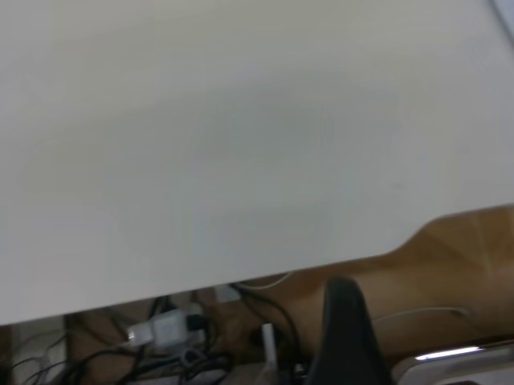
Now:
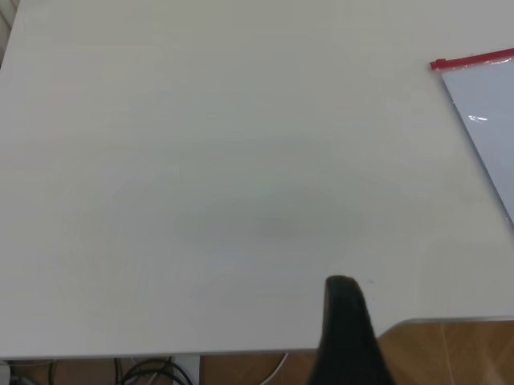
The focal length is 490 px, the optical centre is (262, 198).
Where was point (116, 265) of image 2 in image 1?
[133, 210]
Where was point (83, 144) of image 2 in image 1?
[67, 86]
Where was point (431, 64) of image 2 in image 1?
out of view
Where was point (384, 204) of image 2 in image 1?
[400, 97]
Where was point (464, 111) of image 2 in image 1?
out of view
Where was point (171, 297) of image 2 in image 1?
[195, 232]
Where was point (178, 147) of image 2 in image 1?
[168, 70]
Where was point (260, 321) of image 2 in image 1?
[288, 242]
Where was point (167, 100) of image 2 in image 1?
[144, 17]
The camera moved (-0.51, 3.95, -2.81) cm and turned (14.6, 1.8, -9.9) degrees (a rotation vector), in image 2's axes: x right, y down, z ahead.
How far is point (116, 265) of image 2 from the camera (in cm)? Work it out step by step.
Match in image 1: (133, 210)
Lens distortion: small
With the camera's turn undone = (133, 210) rotated by (-14.6, -1.8, 9.9) degrees = (100, 313)
Disparity in y = 313 − 265 = 48 px
Pixels from centre = 313 − 198 = 115 px
Depth = (focal length × move down − pixels from centre × move ahead) / disparity = (490 × 3.95 − 115 × (-2.81)) / 48 = (1935.5 − (-323.15)) / 48 = 2258.65 / 48 = 47.1 cm
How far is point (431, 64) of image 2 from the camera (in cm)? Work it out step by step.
Match in image 1: out of view, so can't triangulate
Estimated depth ≈ 57.3 cm
